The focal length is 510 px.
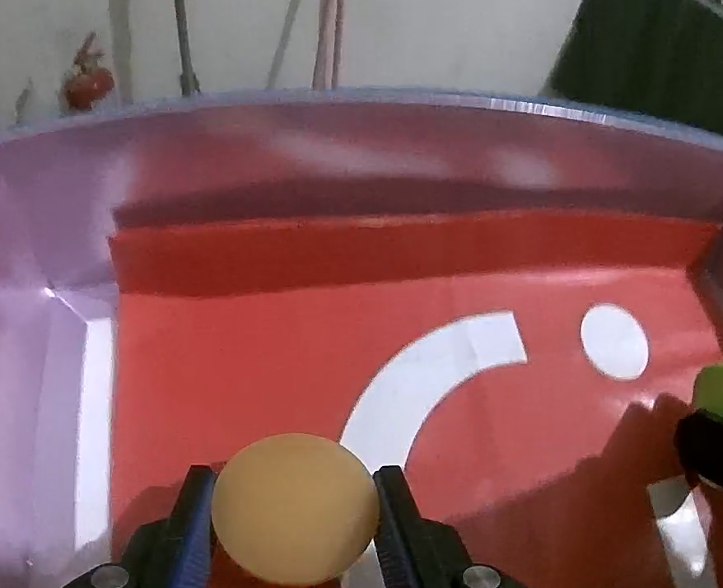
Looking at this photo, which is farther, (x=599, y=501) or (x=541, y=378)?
(x=541, y=378)

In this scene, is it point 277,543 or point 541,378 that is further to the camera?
point 541,378

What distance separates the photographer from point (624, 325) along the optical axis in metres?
0.186

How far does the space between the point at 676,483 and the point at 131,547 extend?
17.5 centimetres

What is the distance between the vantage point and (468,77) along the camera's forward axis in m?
1.419

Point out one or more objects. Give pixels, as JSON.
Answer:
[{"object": "dark-draped table", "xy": [708, 48]}]

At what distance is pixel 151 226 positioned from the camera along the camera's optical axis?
14.8cm

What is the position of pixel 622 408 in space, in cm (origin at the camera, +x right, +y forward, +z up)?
(9.7, 16.5, -3.8)

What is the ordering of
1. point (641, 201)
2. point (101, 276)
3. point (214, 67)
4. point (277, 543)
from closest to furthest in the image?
point (277, 543) < point (101, 276) < point (641, 201) < point (214, 67)

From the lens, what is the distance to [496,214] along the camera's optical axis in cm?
17.2

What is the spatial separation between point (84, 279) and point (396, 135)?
113mm

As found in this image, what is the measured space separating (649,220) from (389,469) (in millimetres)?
157

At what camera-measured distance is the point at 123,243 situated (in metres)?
0.144

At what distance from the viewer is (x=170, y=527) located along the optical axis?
81 millimetres

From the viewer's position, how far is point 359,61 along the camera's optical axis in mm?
1307

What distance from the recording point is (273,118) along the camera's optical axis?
0.133 metres

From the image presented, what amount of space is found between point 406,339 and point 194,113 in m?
0.096

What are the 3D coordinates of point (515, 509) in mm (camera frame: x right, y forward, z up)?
(48, 138, -63)
